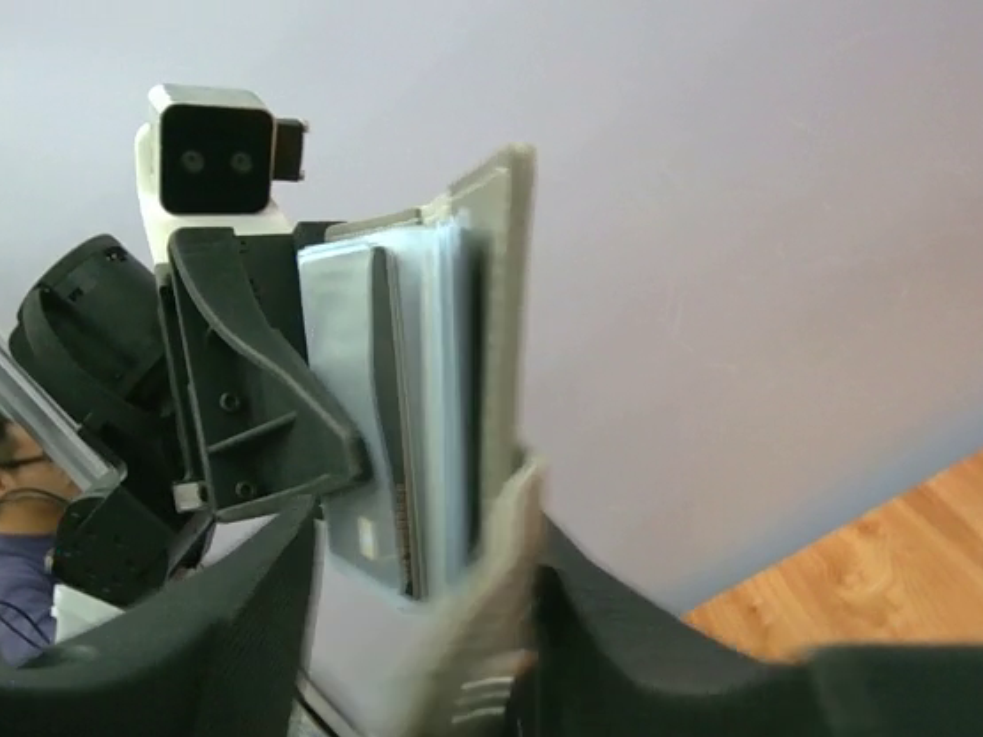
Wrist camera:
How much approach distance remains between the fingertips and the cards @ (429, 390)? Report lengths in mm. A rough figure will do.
32 millimetres
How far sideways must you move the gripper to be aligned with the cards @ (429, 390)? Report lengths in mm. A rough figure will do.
right: 2 millimetres
